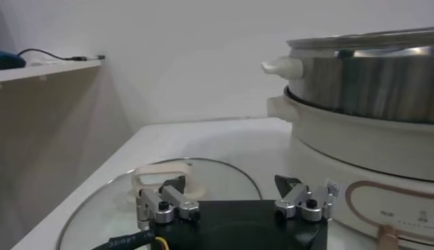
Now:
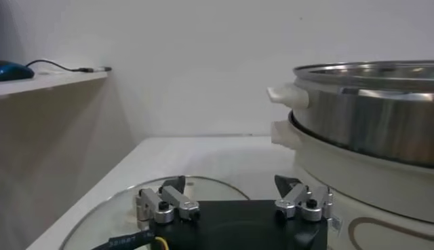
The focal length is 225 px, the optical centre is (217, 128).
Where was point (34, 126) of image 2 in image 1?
[31, 119]
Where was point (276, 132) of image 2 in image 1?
[272, 106]
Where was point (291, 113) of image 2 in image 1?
[287, 87]
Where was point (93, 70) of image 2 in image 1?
[86, 59]
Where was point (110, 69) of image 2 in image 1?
[104, 57]
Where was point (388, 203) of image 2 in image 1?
[385, 165]
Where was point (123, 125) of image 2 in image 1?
[120, 114]
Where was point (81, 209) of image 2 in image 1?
[81, 194]
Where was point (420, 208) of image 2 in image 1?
[417, 168]
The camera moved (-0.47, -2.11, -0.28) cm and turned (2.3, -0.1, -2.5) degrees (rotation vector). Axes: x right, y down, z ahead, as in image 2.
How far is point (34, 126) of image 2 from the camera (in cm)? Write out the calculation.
Match in image 1: (31, 119)
Lens distortion: small
Without the rotation = (31, 119) rotated by (-2.3, 0.1, 2.5) degrees = (32, 120)
Parallax in y = 120 − 126 = -6 px, too small to triangulate
Depth ≈ 75.8 cm
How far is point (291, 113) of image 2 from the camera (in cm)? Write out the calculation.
Match in image 1: (287, 87)
Lens distortion: small
Without the rotation = (287, 87) rotated by (-2.3, 0.1, 2.5) degrees = (289, 99)
Parallax in y = 99 − 113 = -14 px
Pixels from centre = 99 − 128 = -29 px
Depth = (focal length × move down − pixels from centre × move ahead) / parallax = (225 × (-2.11) − (-29) × (-0.28)) / (-14) = (-474.75 − 8.12) / (-14) = -482.87 / (-14) = 34.5 cm
